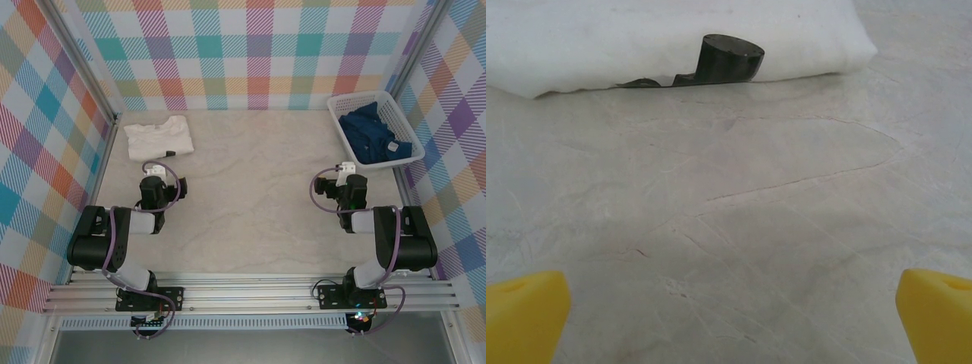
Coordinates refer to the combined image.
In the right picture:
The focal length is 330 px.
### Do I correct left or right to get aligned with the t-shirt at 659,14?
left

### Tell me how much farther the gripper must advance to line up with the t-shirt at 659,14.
13.6 cm

